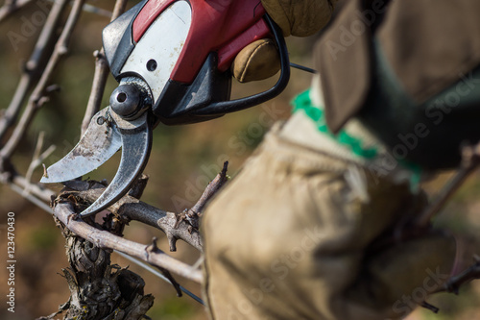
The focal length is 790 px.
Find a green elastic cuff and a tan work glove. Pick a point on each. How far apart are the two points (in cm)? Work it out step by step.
Green elastic cuff: pixel (324, 130), depth ~ 37.3 cm
Tan work glove: pixel (317, 240), depth ~ 35.8 cm
Gap in the image plane ~ 5.1 cm
Depth gap = 37.3 - 35.8 = 1.5 cm
Total distance = sqrt(gap in the image plane**2 + depth gap**2) = sqrt(5.1**2 + 1.5**2) = 5.3 cm
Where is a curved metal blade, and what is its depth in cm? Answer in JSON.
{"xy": [127, 163], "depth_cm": 50.6}
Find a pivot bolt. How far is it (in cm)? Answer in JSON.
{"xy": [125, 100], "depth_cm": 49.9}
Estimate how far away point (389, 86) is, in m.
0.357
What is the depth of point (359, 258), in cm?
36.6
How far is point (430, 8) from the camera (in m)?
0.347
